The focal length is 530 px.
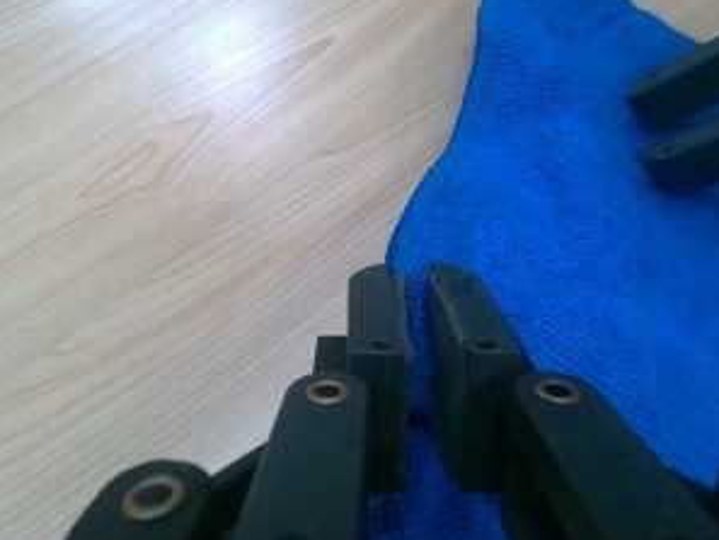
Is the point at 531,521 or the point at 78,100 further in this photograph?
the point at 78,100

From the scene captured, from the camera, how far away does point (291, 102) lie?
0.730ft

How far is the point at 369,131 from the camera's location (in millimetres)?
214

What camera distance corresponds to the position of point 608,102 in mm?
223

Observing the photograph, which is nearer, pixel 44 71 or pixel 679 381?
pixel 679 381

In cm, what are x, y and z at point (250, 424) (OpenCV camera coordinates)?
(-3.1, 4.4, 14.9)

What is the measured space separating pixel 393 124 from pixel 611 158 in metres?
0.086

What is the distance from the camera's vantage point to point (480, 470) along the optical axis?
0.081 metres

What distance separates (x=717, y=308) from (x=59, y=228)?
225mm

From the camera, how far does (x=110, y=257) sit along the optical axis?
0.584 ft

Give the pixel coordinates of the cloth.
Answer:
[618, 303]

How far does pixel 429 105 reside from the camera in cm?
22.4

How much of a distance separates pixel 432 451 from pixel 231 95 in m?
0.180

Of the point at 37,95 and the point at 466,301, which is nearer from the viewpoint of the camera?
the point at 466,301

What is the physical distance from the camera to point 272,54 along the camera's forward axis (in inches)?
9.46

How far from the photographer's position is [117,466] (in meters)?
0.141

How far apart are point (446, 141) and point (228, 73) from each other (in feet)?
0.331

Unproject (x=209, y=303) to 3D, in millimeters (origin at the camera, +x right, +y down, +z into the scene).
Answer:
(-49, 11, 169)
